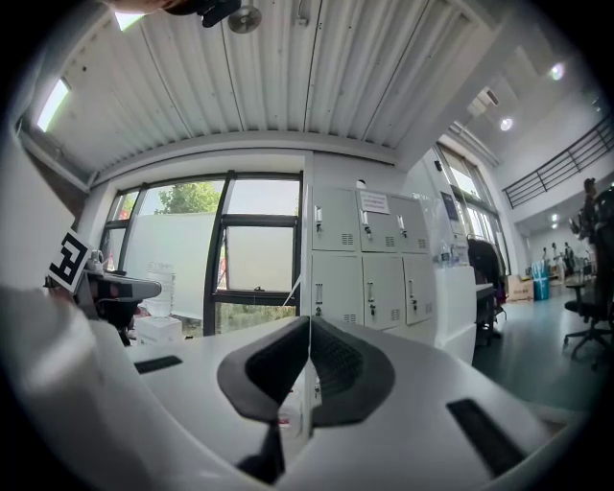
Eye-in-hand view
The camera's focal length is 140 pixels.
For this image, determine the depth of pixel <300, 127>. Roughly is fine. 1.4 metres
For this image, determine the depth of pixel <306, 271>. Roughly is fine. 0.7 metres
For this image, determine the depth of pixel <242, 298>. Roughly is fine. 1.3 metres
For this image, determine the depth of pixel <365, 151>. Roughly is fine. 1.5 metres
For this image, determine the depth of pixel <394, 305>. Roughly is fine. 0.7 metres
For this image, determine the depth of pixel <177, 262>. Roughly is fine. 1.4 metres
